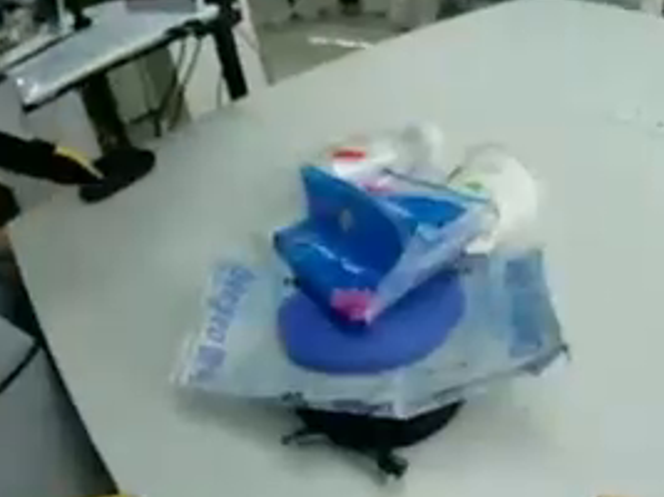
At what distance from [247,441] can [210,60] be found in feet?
6.532

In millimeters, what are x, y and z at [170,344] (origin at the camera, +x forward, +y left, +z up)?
(354, 114, -66)

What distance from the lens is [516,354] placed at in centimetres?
23.1

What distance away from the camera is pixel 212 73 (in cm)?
204.4

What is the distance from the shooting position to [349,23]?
417.0 cm

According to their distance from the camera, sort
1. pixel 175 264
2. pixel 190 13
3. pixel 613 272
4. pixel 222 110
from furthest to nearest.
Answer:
pixel 222 110
pixel 190 13
pixel 175 264
pixel 613 272

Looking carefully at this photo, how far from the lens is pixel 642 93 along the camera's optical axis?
0.561m

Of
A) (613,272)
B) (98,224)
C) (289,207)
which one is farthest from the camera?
(98,224)

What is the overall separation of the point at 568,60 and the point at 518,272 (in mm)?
545

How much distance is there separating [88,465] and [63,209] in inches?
14.96

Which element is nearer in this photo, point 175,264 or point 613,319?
point 613,319

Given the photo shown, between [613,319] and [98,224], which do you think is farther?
[98,224]

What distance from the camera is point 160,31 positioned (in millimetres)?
579

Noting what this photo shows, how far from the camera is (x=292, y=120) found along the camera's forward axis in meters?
0.637

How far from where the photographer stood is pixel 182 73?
1.988m

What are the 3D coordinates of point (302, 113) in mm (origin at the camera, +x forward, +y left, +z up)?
(654, 38, 172)

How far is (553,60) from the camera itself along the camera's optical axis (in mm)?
688

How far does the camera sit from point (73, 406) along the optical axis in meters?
0.326

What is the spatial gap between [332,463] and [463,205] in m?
0.167

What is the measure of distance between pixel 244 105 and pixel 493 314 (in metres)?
0.556

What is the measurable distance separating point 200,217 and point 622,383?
0.384 meters

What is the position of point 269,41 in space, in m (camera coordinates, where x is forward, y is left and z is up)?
(4.123, 0.523, 1.726)

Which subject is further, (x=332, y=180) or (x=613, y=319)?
(x=332, y=180)
